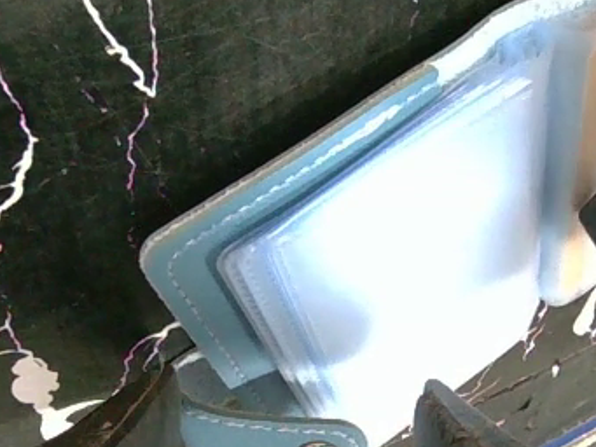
Input: In this picture, how far from the camera is point (509, 168)?
[A] 96 mm
[B] 151 mm
[C] 61 mm
Output: [B] 151 mm
Input: Is point (579, 381) less than 200 mm away from where the picture was taken?
[A] Yes
[B] No
Output: [B] No
Input: Tell me the distance from the camera to point (133, 247).
[A] 218 mm
[B] 130 mm
Output: [B] 130 mm
Input: From where this photo was taken, how far away is point (568, 240)?
[A] 174 mm
[B] 341 mm
[C] 671 mm
[D] 1318 mm
Output: [A] 174 mm
Input: What's the 3D distance point (579, 381) to point (464, 316)?
[A] 258 mm
[B] 131 mm
Output: [B] 131 mm
Input: Which would the camera see as farther away: point (464, 316) or point (67, 117)?
[A] point (67, 117)
[B] point (464, 316)
Output: [B] point (464, 316)
Input: is the camera less than 200 mm away from point (179, 170)
[A] Yes
[B] No
Output: [A] Yes
